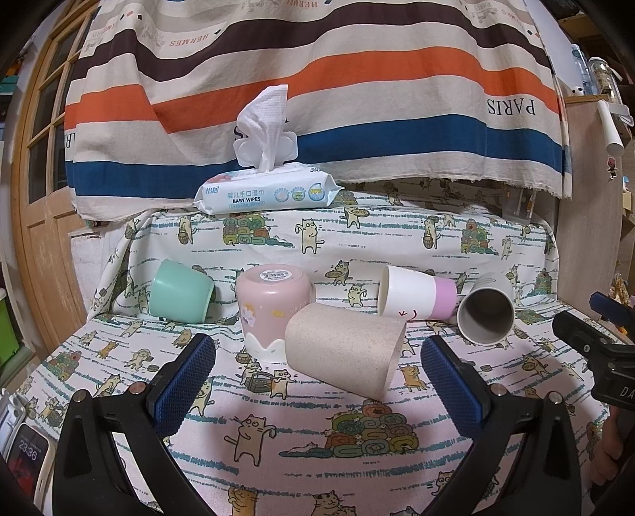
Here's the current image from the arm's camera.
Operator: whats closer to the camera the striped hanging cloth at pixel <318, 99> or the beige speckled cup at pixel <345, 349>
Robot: The beige speckled cup.
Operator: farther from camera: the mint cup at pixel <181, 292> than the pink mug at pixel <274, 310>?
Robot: Yes.
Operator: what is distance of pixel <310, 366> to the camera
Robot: 22.0 cm.
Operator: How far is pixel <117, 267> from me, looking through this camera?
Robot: 31.1 cm.
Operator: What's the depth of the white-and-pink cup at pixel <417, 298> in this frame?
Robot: 30.5 cm.
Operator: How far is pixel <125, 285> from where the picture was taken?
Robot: 33.1 cm.
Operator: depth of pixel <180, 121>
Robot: 31.1 cm.
